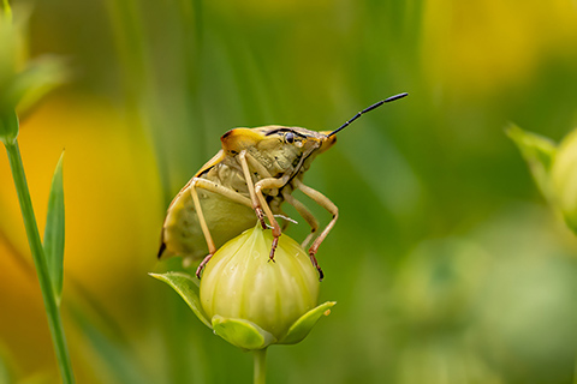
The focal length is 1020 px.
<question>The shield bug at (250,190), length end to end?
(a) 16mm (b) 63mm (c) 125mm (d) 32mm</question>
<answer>(a) 16mm</answer>
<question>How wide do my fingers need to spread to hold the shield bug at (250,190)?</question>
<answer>9mm</answer>
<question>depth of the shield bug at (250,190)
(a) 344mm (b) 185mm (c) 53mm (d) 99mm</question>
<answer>(c) 53mm</answer>
